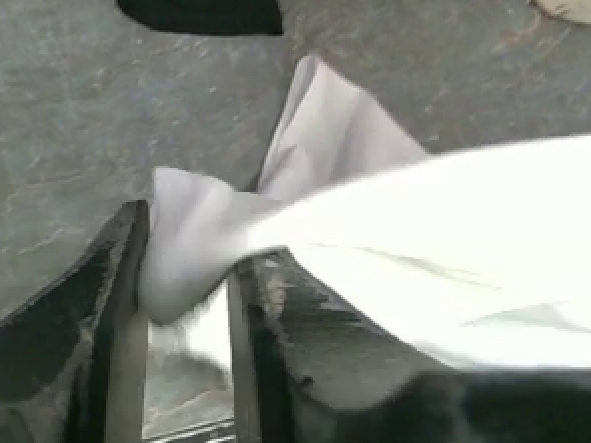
[request] What's the depth to the point at x=82, y=48, in inches?
[reply] 19.1 inches.
[request] How do the point at x=44, y=52 and the point at x=340, y=142 compare, which is closer to the camera?
[reply] The point at x=44, y=52.
[request] What's the camera's distance to the point at x=174, y=128, in inches?
[reply] 20.4 inches.
[request] Tell me the distance between the camera and the point at x=306, y=376. (Unit: inches)
[reply] 2.9 inches.
[request] is the point at x=58, y=356 further away than 2 inches from cam
[reply] Yes.
[request] Compute the depth of the point at x=154, y=160 in camera coordinates. (Unit: inches)
[reply] 19.9 inches.
